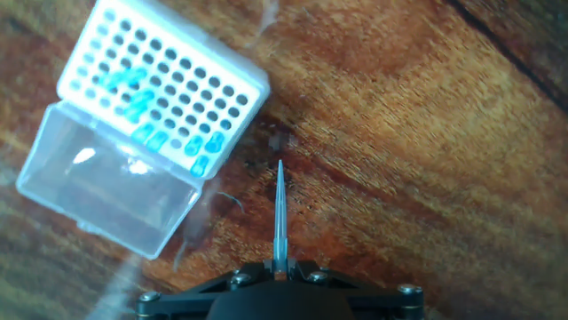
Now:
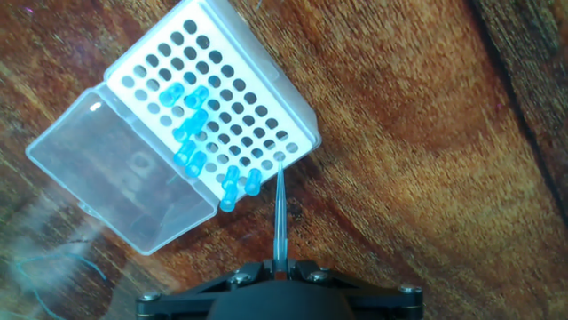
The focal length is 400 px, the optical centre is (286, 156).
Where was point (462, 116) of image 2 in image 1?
[405, 28]
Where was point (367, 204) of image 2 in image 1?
[351, 149]
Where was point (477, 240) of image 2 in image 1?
[475, 152]
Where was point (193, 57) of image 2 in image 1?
[122, 42]
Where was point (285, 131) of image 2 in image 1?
[229, 85]
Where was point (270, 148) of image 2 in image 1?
[222, 107]
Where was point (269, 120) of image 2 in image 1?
[210, 79]
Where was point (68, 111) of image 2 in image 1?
[38, 137]
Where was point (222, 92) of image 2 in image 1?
[158, 67]
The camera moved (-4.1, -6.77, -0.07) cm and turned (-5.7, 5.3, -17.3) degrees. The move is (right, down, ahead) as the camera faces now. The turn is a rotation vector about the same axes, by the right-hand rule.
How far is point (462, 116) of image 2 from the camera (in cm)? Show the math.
Match in image 1: (405, 28)
Lens distortion: small
With the camera's turn undone = (405, 28) rotated by (5.7, -5.3, 17.3) degrees = (408, 24)
Parallax in y = 24 - 116 = -92 px
Pixels from centre = 24 - 156 = -132 px
Depth = (focal length * move down - pixels from centre * move ahead) / parallax = (400 * (-6.77) - (-132) * (-0.07)) / (-92) = (-2708 - 9.24) / (-92) = -2717.24 / (-92) = 29.5 cm
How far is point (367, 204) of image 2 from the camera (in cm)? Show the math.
Match in image 1: (351, 149)
Lens distortion: small
With the camera's turn undone = (351, 149) rotated by (5.7, -5.3, 17.3) degrees = (319, 124)
Parallax in y = 124 - 204 = -80 px
Pixels from centre = 124 - 156 = -32 px
Depth = (focal length * move down - pixels from centre * move ahead) / parallax = (400 * (-6.77) - (-32) * (-0.07)) / (-80) = (-2708 - 2.24) / (-80) = -2710.24 / (-80) = 33.9 cm
